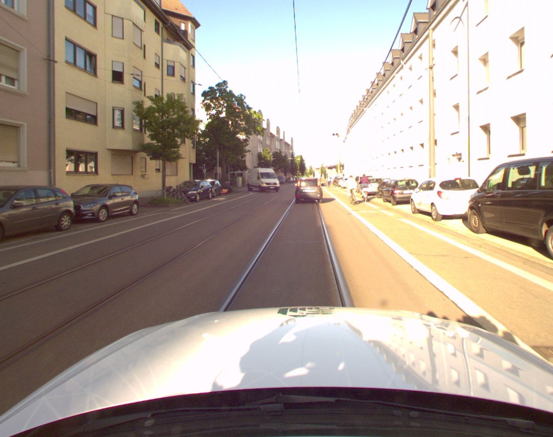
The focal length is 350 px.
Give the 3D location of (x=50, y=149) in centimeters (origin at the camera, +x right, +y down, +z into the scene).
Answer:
(-1028, -317, 1655)

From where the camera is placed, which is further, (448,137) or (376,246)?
(448,137)

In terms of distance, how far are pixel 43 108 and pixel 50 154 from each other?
6.57 feet

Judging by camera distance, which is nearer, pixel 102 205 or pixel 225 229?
pixel 225 229

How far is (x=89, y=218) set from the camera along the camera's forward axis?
44.8 ft

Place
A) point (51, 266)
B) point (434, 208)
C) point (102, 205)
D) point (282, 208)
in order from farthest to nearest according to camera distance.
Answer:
point (282, 208)
point (102, 205)
point (434, 208)
point (51, 266)

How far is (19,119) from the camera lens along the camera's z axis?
14802 millimetres

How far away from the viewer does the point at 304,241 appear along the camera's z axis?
8.28 meters

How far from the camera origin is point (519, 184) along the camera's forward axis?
6.87 meters

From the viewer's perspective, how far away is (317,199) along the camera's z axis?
1971cm

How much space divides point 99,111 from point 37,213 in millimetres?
11294

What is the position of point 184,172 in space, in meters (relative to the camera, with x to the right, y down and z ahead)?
(-8.55, -4.39, 33.50)

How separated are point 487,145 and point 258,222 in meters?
11.4

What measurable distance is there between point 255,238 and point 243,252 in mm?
1706

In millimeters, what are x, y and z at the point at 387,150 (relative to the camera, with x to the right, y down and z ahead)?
(11375, -6741, 34037)

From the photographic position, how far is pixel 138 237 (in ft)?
31.8

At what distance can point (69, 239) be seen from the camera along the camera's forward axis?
9906mm

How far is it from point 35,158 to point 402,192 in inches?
670

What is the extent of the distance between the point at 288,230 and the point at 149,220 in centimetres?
642

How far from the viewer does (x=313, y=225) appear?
10.9 metres

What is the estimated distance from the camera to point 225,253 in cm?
727

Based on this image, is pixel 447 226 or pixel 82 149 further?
pixel 82 149

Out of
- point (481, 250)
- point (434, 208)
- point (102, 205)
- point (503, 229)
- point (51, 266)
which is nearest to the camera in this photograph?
point (51, 266)
